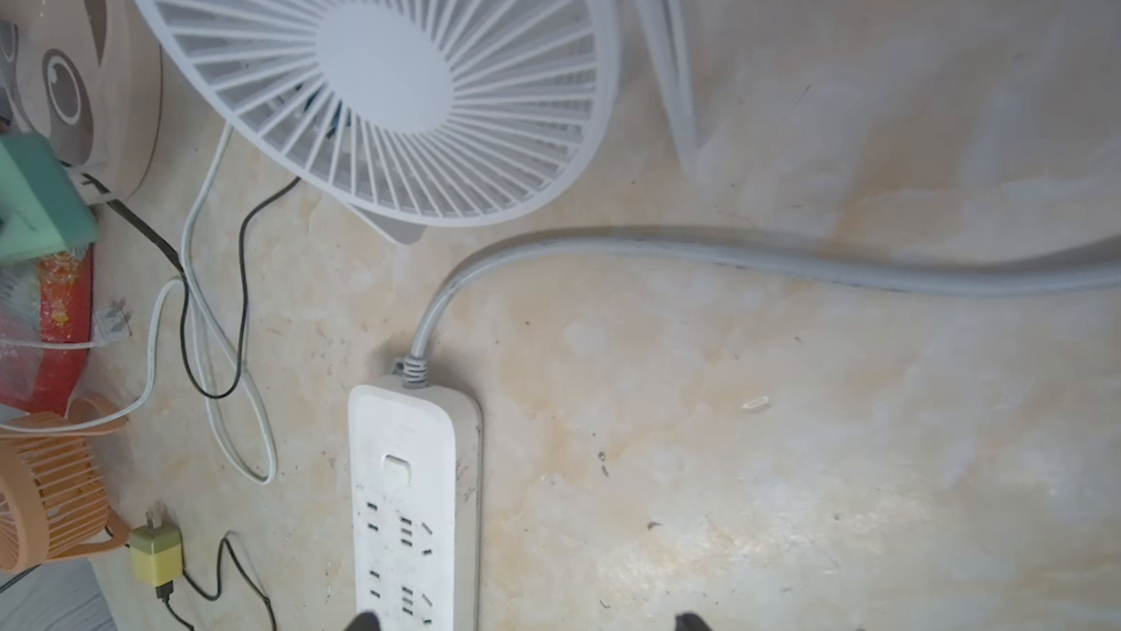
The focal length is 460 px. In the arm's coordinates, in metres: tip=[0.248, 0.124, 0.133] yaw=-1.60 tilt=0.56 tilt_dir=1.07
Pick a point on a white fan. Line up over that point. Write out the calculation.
White fan: at (405, 50)
Going straight down, the gripper lands at: (669, 417)
Error right in the image ≈ -0.052 m
Error up in the image ≈ 0.114 m
Image right, in the arm's axes = (cos(yaw), sin(yaw)) = (cos(-1.60), sin(-1.60)) = (-0.029, -1.000)
Image up, in the arm's axes = (-sin(yaw), cos(yaw)) = (1.000, -0.029)
Move = error right * image right + error up * image up = -0.052 * (-0.029, -1.000) + 0.114 * (1.000, -0.029) = (0.116, 0.049) m
Goal = tip + move = (0.248, 0.124) + (0.116, 0.049) = (0.364, 0.173) m
Length of the move = sqrt(0.116^2 + 0.049^2) = 0.126 m
Lined up already (within 0.02 m)? 0.126 >= 0.02, so no
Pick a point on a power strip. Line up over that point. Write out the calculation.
Power strip: at (414, 429)
Going straight down, the gripper lands at: (669, 417)
Error right in the image ≈ -0.116 m
Error up in the image ≈ -0.017 m
Image right, in the arm's axes = (cos(yaw), sin(yaw)) = (cos(-1.60), sin(-1.60)) = (-0.029, -1.000)
Image up, in the arm's axes = (-sin(yaw), cos(yaw)) = (1.000, -0.029)
Move = error right * image right + error up * image up = -0.116 * (-0.029, -1.000) + (-0.017) * (1.000, -0.029) = (-0.014, 0.116) m
Goal = tip + move = (0.248, 0.124) + (-0.014, 0.116) = (0.234, 0.240) m
Length of the move = sqrt((-0.014)^2 + 0.116^2) = 0.117 m
Lined up already (within 0.02 m)? 0.117 >= 0.02, so no
